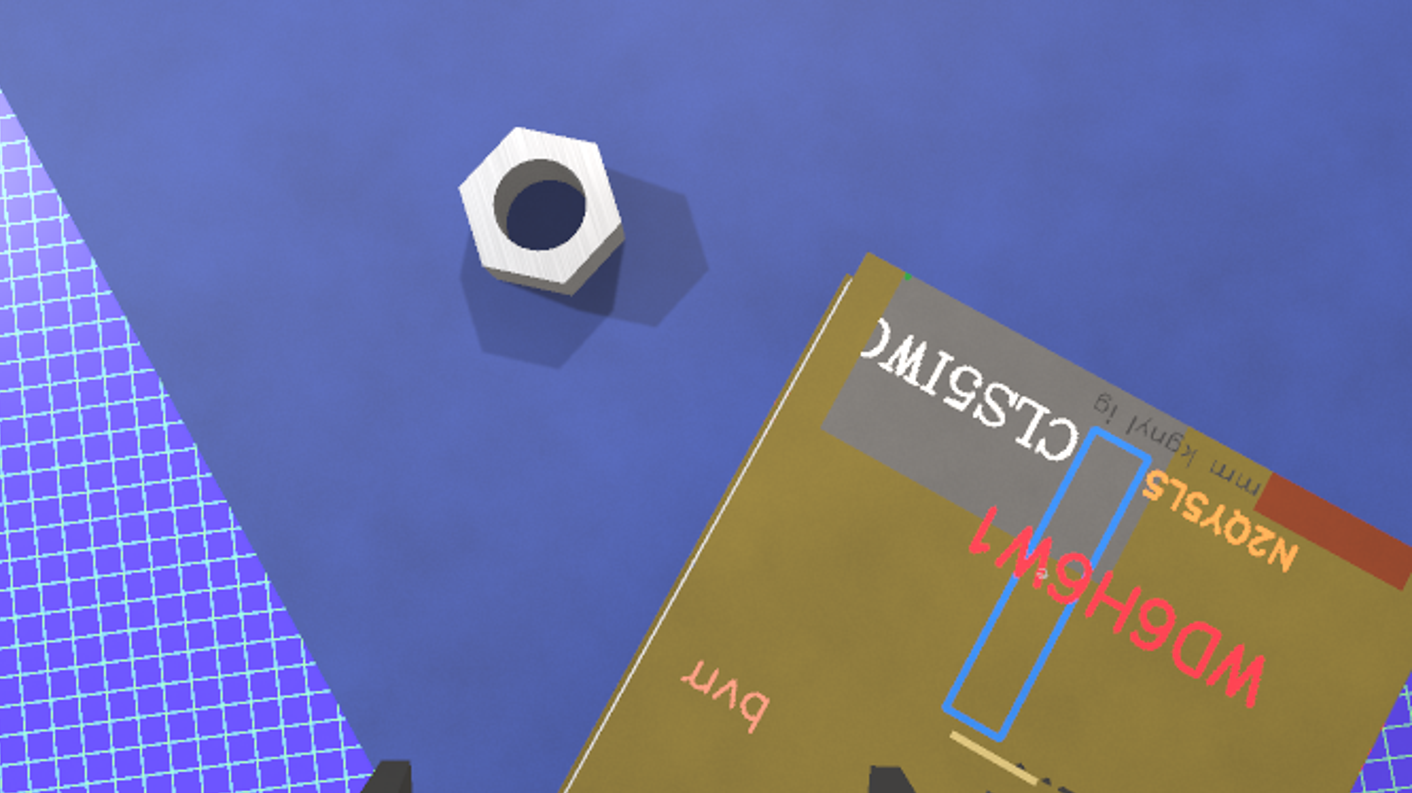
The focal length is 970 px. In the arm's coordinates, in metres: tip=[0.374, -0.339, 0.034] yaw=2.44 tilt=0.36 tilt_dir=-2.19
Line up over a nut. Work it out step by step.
Nut: pixel (531, 168)
Where the gripper would land: (655, 641)
Gap right in the picture: about -0.036 m
Gap up in the picture: about 0.124 m
Picture right, in the arm's axes = (cos(yaw), sin(yaw)) = (cos(2.44), sin(2.44)) = (-0.764, 0.645)
Picture up, in the arm's axes = (-sin(yaw), cos(yaw)) = (-0.645, -0.764)
Move = gap right * picture right + gap up * picture up = -0.036 * (-0.764, 0.645) + 0.124 * (-0.645, -0.764) = (-0.052, -0.118) m
New position = tip + move = (0.374, -0.339) + (-0.052, -0.118) = (0.322, -0.457) m
Length of the move = sqrt((-0.052)^2 + (-0.118)^2) = 0.129 m
Already lined up (within 0.02 m)? 0.129 >= 0.02, so no
